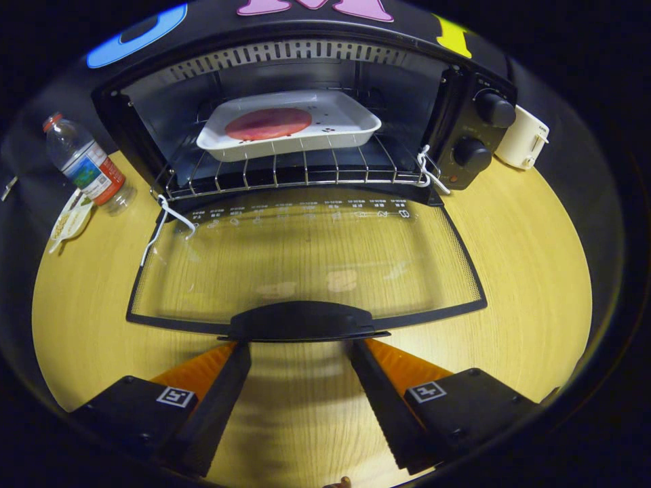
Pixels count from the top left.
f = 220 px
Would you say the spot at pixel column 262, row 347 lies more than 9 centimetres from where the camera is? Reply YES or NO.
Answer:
YES.
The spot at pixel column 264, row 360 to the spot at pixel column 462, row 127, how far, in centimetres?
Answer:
26.8 centimetres.
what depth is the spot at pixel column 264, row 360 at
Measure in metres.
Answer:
0.130 metres.
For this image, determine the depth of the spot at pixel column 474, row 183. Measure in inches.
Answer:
9.5 inches.
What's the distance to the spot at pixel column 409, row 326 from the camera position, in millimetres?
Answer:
150 millimetres.
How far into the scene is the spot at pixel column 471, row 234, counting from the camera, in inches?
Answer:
7.9 inches.
